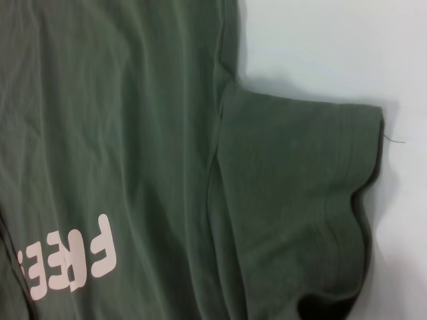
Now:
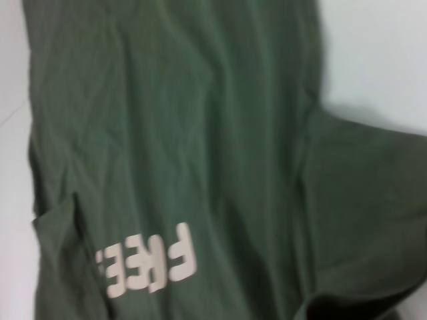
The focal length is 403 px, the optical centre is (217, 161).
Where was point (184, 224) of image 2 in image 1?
[105, 215]
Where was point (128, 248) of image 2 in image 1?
[49, 245]
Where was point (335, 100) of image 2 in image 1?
[251, 73]
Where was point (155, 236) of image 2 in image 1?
[74, 231]
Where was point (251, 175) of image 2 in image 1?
[169, 158]
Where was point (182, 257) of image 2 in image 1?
[104, 251]
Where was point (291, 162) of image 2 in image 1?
[208, 141]
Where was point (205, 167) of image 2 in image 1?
[123, 152]
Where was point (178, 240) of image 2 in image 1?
[99, 233]
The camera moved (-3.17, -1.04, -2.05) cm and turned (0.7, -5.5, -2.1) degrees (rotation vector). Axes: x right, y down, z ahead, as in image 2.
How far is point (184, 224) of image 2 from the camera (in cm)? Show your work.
Same point in image 1: (105, 215)
Lens distortion: small
Corrected for the turn = (105, 215) rotated by (-0.7, 5.5, 2.1) degrees = (144, 215)
Parallax in x = 144 - 184 = -40 px
Pixels from centre = 144 - 217 = -73 px
Depth = (focal length × move right - pixels from centre × move ahead) / parallax = (403 × (-3.17) - (-73) × (-2.05)) / (-40) = (-1277.51 - 149.65) / (-40) = -1427.16 / (-40) = 35.7 cm
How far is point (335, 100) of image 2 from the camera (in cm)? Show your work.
Same point in image 1: (251, 73)
Lens distortion: small
Corrected for the turn = (251, 73) rotated by (-0.7, 5.5, 2.1) degrees = (293, 79)
Parallax in x = 293 - 335 = -42 px
Pixels from centre = 293 - 217 = 76 px
Depth = (focal length × move right - pixels from centre × move ahead) / parallax = (403 × (-3.17) - 76 × (-2.05)) / (-42) = (-1277.51 - (-155.8)) / (-42) = -1121.71 / (-42) = 26.7 cm
